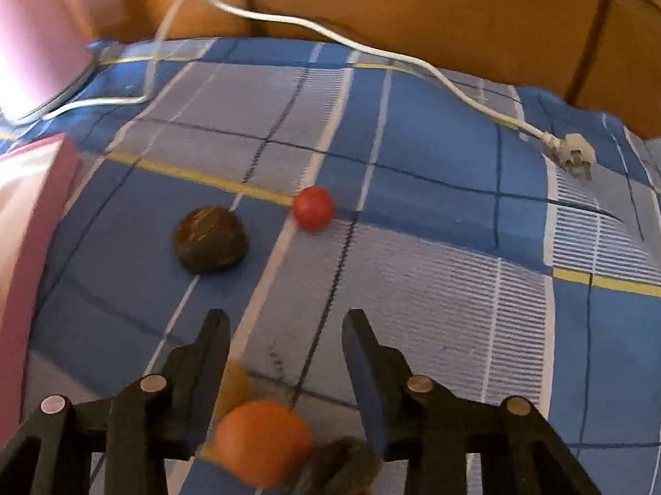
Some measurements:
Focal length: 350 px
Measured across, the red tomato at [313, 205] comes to 2.4 cm.
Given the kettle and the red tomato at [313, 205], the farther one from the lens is the kettle.
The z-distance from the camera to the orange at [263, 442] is 11.0 cm.
